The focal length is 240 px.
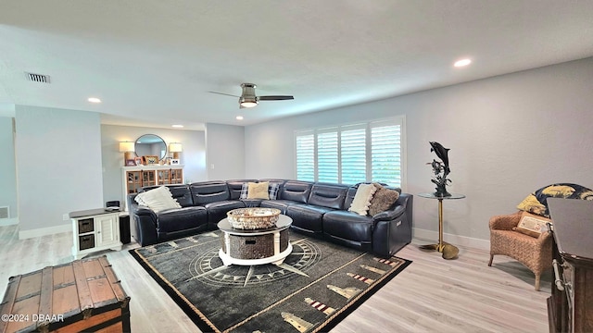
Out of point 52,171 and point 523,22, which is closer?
point 523,22

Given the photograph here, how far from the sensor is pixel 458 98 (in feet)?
12.0

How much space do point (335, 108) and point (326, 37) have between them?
3.12 meters

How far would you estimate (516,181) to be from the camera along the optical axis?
3227mm

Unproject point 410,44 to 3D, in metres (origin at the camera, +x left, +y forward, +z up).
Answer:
(-1.11, 2.33, 1.18)

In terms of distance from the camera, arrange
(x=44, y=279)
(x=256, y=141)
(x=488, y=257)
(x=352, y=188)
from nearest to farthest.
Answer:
(x=44, y=279) < (x=488, y=257) < (x=352, y=188) < (x=256, y=141)

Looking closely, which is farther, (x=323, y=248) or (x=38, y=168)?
(x=38, y=168)

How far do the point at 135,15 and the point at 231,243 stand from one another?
2503mm

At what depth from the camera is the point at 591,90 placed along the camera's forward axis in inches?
108

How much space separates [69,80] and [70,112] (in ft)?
8.21

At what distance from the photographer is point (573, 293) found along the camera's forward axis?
2.68 ft

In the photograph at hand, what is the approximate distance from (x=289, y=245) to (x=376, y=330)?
1.67 metres

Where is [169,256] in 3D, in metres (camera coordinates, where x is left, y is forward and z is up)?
(1.80, 3.39, -1.28)

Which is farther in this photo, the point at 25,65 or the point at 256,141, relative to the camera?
the point at 256,141

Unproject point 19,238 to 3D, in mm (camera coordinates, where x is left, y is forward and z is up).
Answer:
(5119, 4441, -1329)

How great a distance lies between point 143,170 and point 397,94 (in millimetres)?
7188

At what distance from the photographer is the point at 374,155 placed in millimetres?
4605

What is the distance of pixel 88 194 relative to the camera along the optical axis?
5145mm

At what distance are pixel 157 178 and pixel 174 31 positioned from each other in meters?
6.53

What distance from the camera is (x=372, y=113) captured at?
462 cm

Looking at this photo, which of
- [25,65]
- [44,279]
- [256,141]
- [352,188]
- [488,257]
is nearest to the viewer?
[44,279]

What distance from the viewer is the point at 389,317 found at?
2.07m

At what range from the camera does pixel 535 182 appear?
3.11 m
